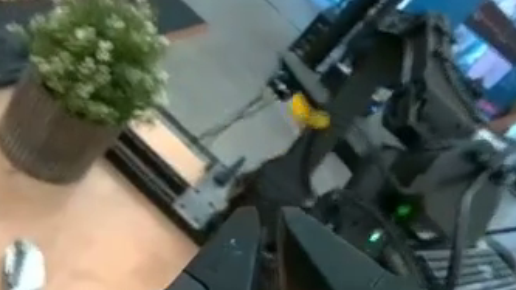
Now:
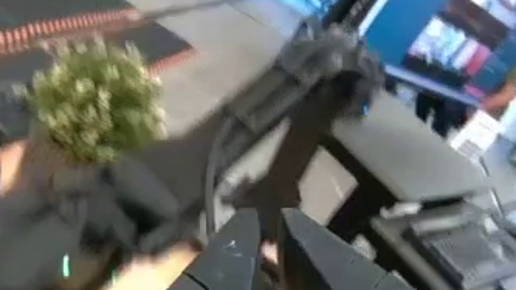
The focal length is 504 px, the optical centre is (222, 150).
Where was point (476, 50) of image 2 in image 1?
[496, 64]
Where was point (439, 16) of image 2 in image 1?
[465, 23]
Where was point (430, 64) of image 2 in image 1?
hidden
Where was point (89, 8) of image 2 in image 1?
out of view
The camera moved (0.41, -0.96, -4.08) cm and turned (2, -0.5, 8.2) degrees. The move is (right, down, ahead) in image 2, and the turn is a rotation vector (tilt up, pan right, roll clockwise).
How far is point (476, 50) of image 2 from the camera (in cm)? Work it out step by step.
Match in image 1: (496, 64)
Lens distortion: small
With the camera's turn undone = (496, 64) rotated by (-2, 0.5, -8.2) degrees = (486, 43)
Shift in x = 486 − 476 = 10 px
Pixels from centre = 486 − 222 = 264 px
Depth = (focal length × move right − pixels from centre × move ahead) ÷ shift = (504 × 0.41 − 264 × (-4.08)) ÷ 10 = (206.64 − (-1077.12)) ÷ 10 = 1283.76 ÷ 10 = 128.4 cm
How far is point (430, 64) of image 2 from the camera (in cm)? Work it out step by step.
Match in image 1: hidden, so can't triangulate
Depth ≈ 121.6 cm
